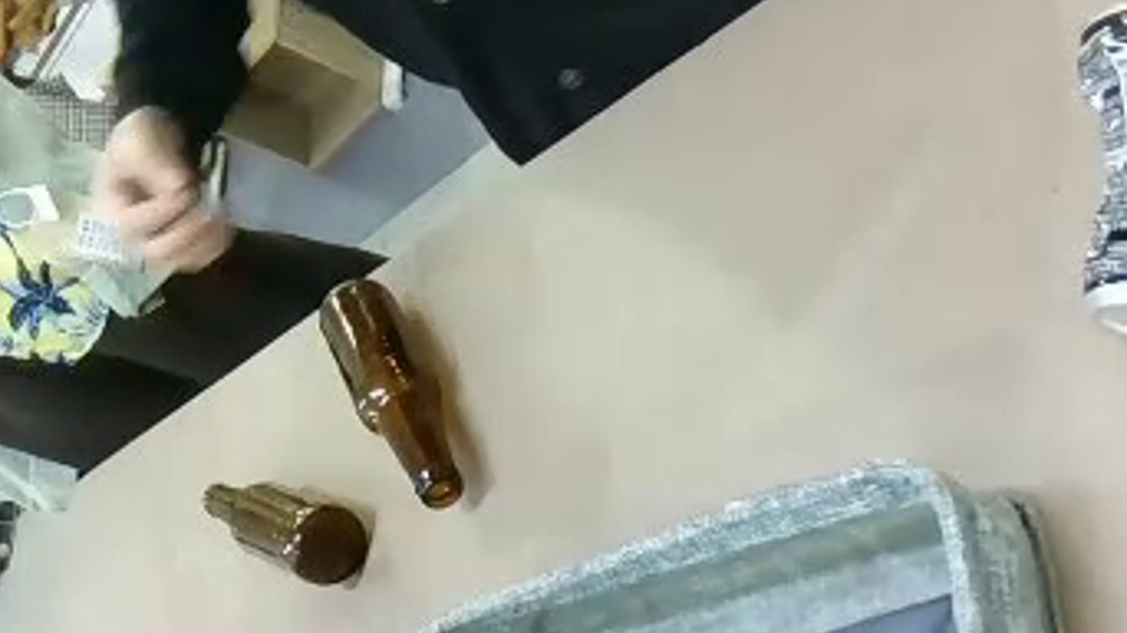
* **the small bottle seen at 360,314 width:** 2.0 inches
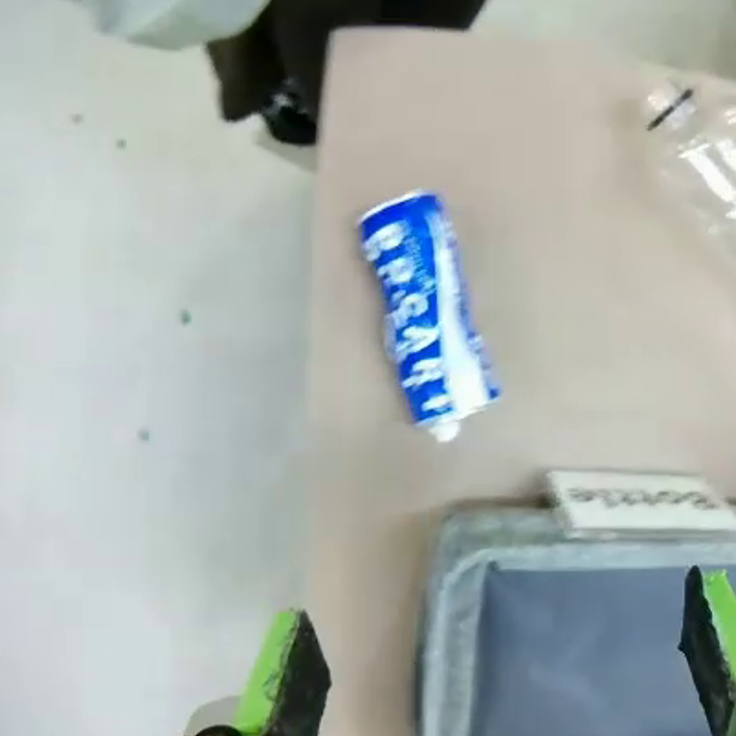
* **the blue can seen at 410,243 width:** 2.0 inches
